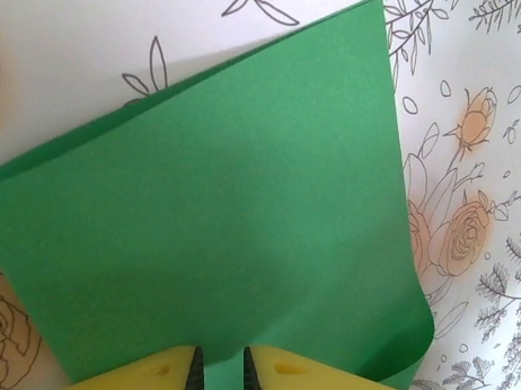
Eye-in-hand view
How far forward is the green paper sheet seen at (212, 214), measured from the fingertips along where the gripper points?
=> I'd say 7 mm.
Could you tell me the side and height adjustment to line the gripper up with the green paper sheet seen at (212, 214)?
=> Move 2 mm to the left and 32 mm up to align with the green paper sheet seen at (212, 214).
